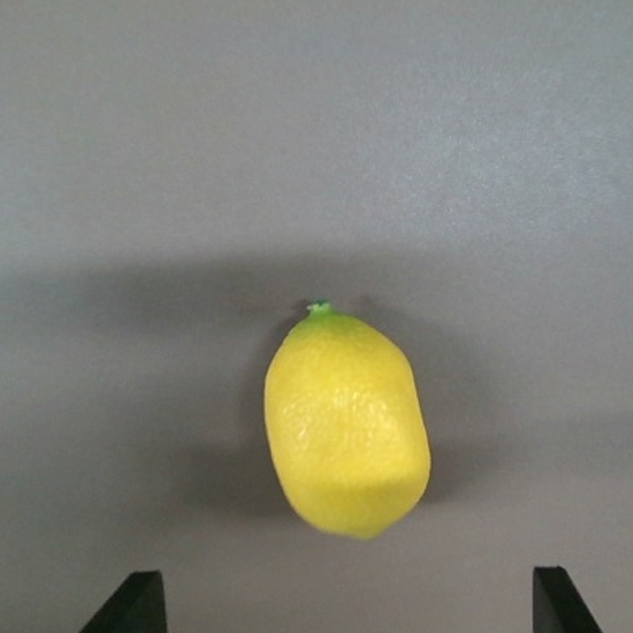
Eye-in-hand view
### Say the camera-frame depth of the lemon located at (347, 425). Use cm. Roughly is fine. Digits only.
22

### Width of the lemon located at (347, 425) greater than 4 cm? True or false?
True

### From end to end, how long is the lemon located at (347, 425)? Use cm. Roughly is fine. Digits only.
9

